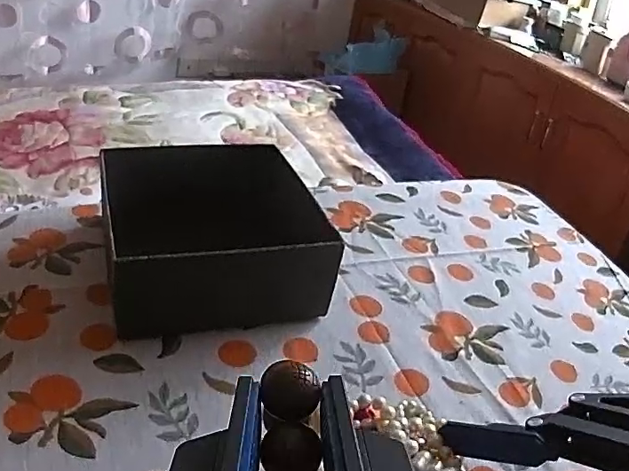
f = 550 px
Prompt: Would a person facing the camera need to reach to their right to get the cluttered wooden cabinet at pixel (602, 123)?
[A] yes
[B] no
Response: B

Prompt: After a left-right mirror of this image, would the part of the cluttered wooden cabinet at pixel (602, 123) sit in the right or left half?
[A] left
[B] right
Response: A

